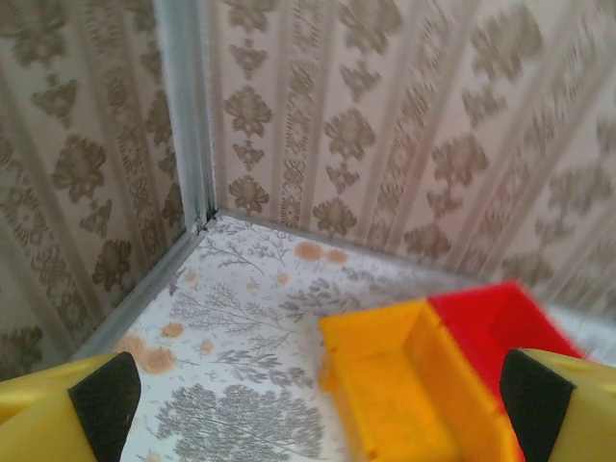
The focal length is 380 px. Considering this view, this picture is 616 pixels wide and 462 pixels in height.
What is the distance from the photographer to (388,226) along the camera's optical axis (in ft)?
1.799

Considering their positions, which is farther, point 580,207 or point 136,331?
point 580,207

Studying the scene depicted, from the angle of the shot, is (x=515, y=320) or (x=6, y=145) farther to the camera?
(x=515, y=320)

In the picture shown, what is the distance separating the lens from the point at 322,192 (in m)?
0.547

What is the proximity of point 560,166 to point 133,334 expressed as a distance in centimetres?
51.8

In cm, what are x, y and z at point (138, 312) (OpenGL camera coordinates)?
(-20.4, -9.5, -44.0)

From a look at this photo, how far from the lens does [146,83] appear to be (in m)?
0.435

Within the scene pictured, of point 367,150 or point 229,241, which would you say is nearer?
point 367,150

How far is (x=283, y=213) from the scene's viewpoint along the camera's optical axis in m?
0.593

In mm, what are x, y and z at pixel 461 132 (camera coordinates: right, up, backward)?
(176, 117, -438)

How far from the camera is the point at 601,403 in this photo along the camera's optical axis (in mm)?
63

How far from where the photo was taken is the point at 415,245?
0.554 m

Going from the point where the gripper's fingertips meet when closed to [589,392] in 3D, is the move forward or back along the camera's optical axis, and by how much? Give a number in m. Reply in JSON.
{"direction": "back", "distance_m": 0.027}

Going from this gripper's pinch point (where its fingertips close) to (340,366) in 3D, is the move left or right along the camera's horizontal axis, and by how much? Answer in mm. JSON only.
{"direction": "right", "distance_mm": 23}

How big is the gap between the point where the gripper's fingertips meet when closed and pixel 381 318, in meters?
0.296

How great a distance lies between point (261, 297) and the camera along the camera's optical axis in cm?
46.8

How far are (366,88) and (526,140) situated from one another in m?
0.191

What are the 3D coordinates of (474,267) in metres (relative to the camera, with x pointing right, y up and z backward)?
(0.237, -0.052, -0.544)

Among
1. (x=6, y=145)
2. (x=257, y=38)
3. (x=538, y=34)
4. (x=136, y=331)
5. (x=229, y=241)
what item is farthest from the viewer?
(x=229, y=241)

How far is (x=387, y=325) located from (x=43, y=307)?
0.353 meters

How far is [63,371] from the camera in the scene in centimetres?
8.0

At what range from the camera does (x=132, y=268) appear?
50.4 cm

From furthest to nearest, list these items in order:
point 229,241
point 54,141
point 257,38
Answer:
point 229,241 → point 257,38 → point 54,141

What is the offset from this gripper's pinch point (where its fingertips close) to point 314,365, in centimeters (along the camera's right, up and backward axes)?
(0.1, -11.0, -31.2)

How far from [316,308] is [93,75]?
34.5 centimetres

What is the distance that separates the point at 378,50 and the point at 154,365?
1.360 feet

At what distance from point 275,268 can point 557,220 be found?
1.198 ft
